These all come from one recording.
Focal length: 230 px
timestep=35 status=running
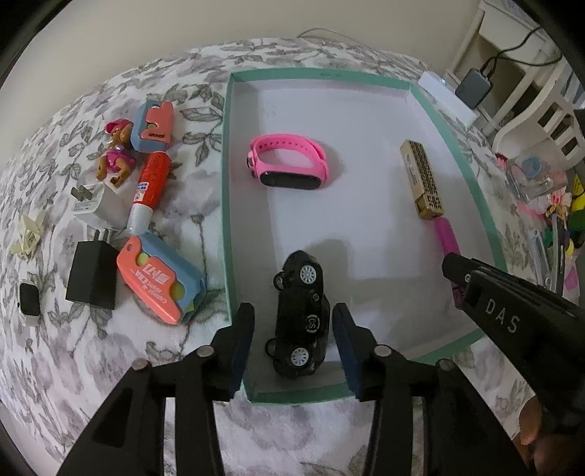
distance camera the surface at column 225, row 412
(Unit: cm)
12.2 cm

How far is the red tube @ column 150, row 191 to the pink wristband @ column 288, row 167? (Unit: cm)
11.2 cm

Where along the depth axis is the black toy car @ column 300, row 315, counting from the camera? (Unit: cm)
11.4 cm

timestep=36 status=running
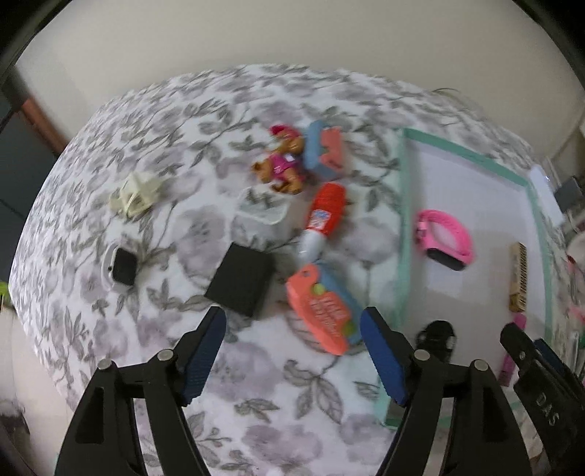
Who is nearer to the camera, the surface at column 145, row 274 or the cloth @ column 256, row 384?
The cloth @ column 256, row 384

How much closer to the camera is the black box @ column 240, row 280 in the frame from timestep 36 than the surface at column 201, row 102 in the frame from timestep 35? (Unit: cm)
4.1 cm

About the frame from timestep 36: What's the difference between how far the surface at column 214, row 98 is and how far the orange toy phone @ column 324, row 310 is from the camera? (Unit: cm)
14.6 cm

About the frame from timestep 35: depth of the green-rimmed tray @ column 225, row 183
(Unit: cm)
14.3 cm

